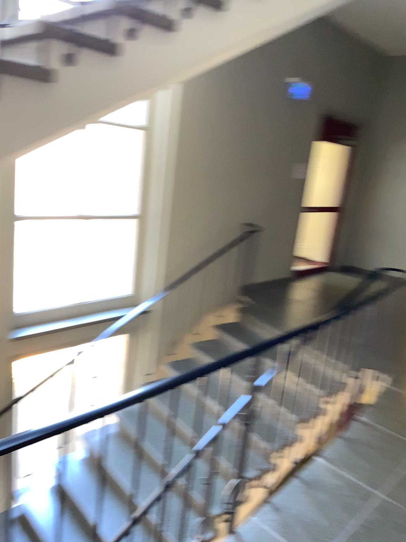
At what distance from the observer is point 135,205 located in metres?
4.57

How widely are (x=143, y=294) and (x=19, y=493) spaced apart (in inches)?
87.0

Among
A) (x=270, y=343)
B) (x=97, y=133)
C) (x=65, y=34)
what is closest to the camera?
(x=65, y=34)

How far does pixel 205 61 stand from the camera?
2145mm

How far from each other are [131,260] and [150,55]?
2942mm

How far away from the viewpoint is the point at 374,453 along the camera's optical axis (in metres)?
2.75

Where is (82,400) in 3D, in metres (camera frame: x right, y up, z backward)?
(-1.23, -1.39, -4.63)

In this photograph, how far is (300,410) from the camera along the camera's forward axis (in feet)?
12.4

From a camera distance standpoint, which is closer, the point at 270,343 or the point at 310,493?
the point at 310,493

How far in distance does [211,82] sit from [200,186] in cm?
104

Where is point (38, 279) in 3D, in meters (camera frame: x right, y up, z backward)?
(-1.41, -0.12, -3.86)

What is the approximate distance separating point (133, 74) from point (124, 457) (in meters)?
3.32

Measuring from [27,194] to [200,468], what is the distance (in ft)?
8.23

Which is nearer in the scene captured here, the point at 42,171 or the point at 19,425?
the point at 42,171

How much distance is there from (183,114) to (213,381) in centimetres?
268

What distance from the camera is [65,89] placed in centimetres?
175

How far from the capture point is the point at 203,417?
13.8 feet

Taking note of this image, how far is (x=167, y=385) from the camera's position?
462 centimetres

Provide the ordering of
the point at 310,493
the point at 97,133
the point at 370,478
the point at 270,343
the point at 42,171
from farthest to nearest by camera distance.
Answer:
1. the point at 270,343
2. the point at 97,133
3. the point at 42,171
4. the point at 370,478
5. the point at 310,493

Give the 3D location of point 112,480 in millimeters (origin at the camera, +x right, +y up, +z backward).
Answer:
(-776, -1854, -3877)

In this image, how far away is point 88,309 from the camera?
444cm

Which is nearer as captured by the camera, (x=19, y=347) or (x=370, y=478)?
(x=370, y=478)

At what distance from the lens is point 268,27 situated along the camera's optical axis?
92.3 inches
